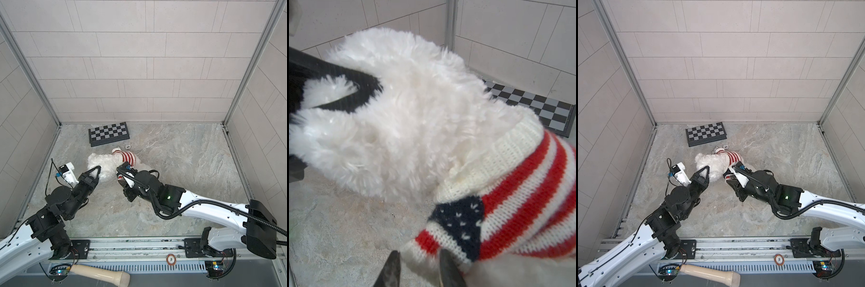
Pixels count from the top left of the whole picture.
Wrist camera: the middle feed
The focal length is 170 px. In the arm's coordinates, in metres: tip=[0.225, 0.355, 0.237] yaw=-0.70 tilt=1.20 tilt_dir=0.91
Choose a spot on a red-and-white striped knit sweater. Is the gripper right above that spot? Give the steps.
Red-and-white striped knit sweater: at (540, 187)
Spot straight below the gripper: (413, 260)
Gap right in the image ~ 0.062 m
Gap up in the image ~ 0.020 m
Image right, in the arm's axes = (cos(yaw), sin(yaw)) = (cos(-0.70), sin(-0.70)) = (0.765, -0.644)
Image up, in the arm's axes = (-sin(yaw), cos(yaw)) = (0.644, 0.765)
Move = gap right * image right + gap up * image up = 0.062 * (0.765, -0.644) + 0.020 * (0.644, 0.765) = (0.060, -0.025) m
Target = tip + move = (0.225, 0.355) + (0.060, -0.025) = (0.285, 0.330) m
Distance to move = sqrt(0.060**2 + (-0.025)**2) = 0.065 m
Lined up (within 0.02 m)? 0.065 >= 0.02, so no
